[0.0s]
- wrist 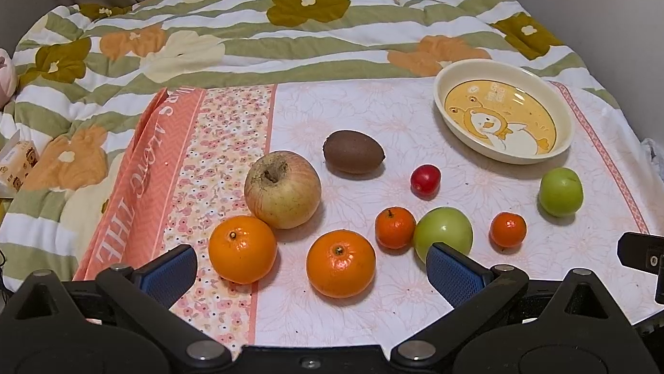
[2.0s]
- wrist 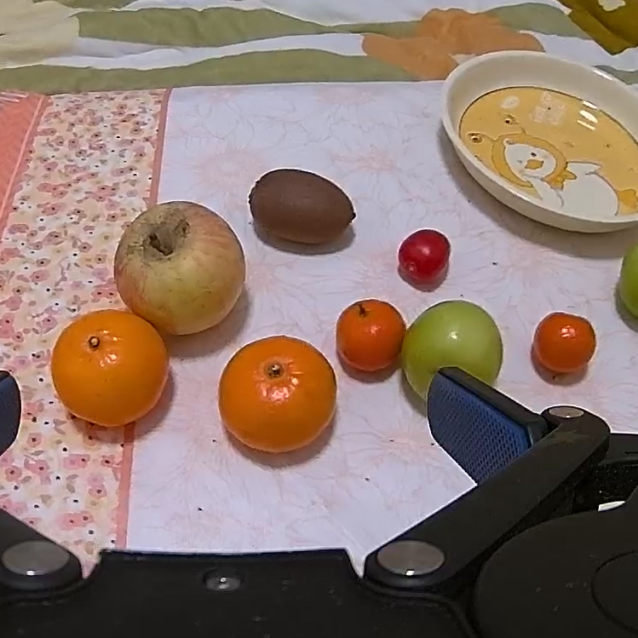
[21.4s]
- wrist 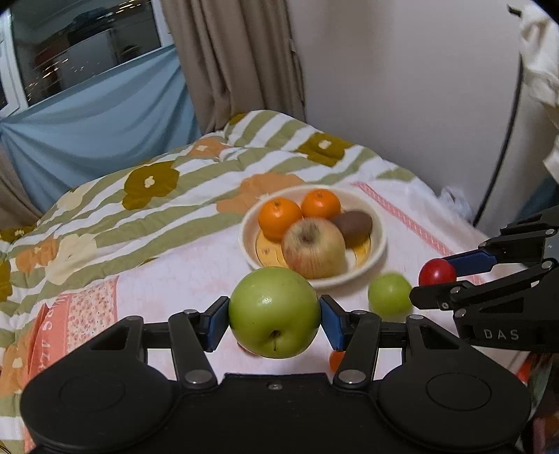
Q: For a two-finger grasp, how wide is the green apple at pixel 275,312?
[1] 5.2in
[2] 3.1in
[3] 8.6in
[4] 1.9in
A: [4]
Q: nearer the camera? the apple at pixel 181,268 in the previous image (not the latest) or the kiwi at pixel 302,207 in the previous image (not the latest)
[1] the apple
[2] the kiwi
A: [1]
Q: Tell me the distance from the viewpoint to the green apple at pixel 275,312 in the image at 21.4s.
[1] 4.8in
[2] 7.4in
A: [1]
